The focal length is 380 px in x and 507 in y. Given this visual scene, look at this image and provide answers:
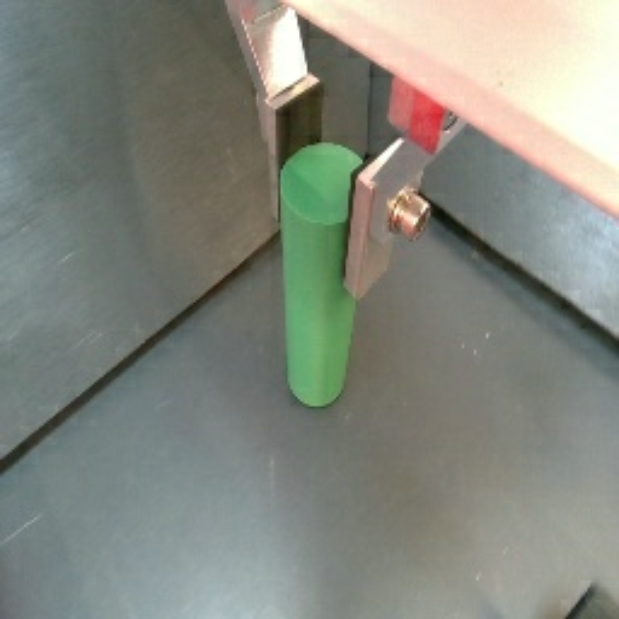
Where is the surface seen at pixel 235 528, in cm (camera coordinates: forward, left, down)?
(17.7, 3.1, 7.6)

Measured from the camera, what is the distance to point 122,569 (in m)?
0.17

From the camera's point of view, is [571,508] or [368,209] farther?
[571,508]

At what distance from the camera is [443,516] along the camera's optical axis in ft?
0.58

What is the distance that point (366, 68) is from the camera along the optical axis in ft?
0.93

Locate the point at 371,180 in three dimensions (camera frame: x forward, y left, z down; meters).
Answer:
(0.113, -0.021, -0.030)

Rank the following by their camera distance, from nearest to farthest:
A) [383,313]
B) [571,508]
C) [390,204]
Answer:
[390,204] → [571,508] → [383,313]

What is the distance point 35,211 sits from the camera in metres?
0.19

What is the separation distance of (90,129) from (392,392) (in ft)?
0.64

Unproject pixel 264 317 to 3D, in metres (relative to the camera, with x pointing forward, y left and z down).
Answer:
(0.235, 0.023, 0.003)

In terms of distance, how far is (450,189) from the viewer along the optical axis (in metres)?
0.26

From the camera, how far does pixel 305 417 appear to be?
0.665 feet

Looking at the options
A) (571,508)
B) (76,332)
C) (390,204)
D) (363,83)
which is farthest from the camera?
(363,83)

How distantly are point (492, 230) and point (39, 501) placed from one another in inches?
11.12

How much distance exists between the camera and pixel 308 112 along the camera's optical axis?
5.61 inches

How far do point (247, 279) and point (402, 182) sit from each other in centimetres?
15.1

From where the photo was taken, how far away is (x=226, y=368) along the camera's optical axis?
21.8cm

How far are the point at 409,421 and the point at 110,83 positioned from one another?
0.697 feet

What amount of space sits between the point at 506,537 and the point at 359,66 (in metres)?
0.24

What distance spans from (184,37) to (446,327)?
20.3 cm

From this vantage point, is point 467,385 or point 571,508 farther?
point 467,385

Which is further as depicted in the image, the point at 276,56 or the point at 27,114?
the point at 27,114

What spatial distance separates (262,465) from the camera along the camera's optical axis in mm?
191
